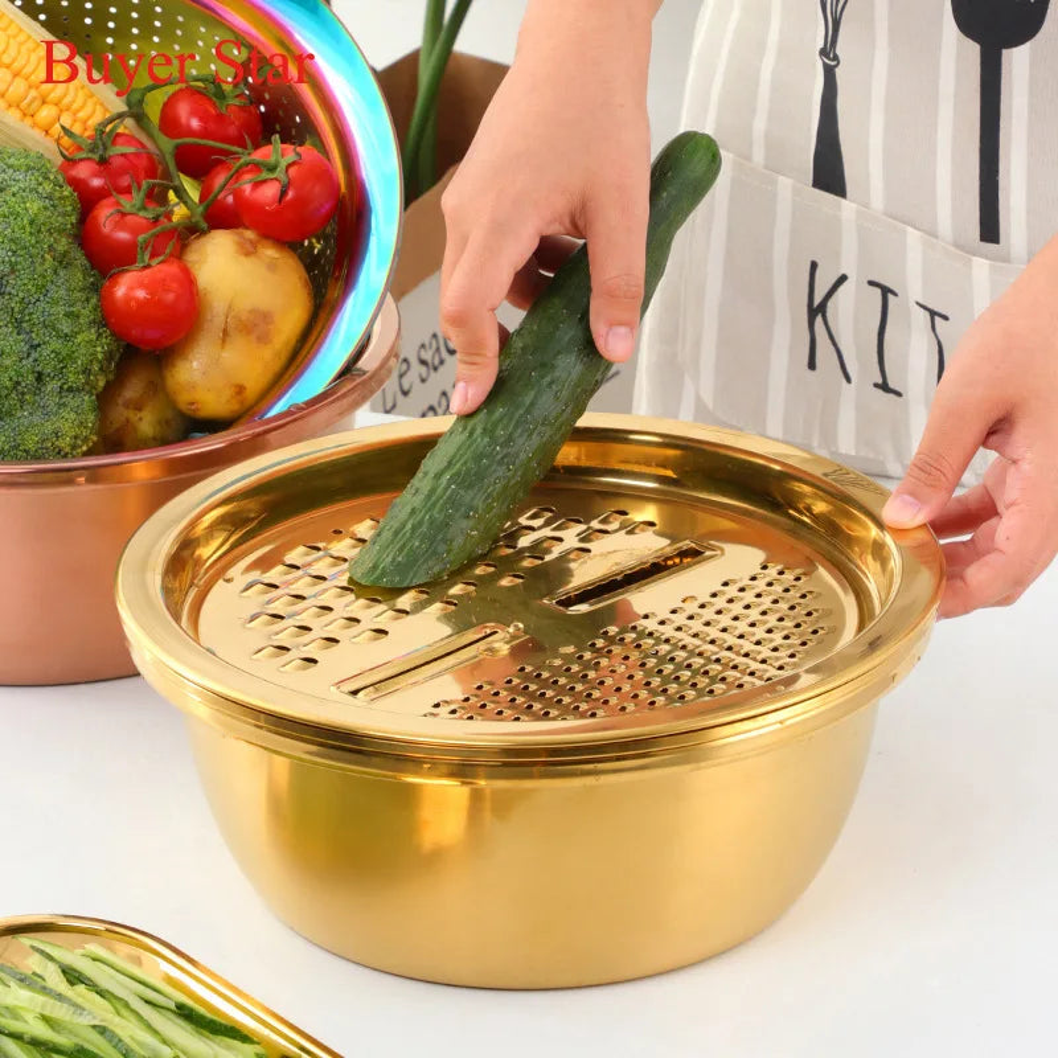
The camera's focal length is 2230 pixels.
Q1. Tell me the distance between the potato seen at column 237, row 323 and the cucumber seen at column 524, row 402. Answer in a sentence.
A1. Going straight from the potato seen at column 237, row 323 to the cucumber seen at column 524, row 402 covers 13.2 cm.

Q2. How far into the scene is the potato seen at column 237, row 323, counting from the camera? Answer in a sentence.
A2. Seen from the camera, the potato seen at column 237, row 323 lies at a depth of 82.1 cm.

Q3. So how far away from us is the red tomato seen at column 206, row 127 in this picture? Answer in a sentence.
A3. In this image, the depth of the red tomato seen at column 206, row 127 is roughly 88.5 cm.

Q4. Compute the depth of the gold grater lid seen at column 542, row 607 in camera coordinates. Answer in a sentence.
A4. The camera sees the gold grater lid seen at column 542, row 607 at a depth of 71.3 cm.

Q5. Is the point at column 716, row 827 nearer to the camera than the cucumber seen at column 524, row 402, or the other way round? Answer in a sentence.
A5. Looking at the cucumber seen at column 524, row 402 and the point at column 716, row 827, what sits nearer the lens is the point at column 716, row 827.

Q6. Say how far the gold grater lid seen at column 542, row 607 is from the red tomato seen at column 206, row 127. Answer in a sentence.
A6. Between the gold grater lid seen at column 542, row 607 and the red tomato seen at column 206, row 127, the distance is 28.5 cm.

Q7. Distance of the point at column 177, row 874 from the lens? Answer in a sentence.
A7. The point at column 177, row 874 appears at a camera distance of 71.2 cm.

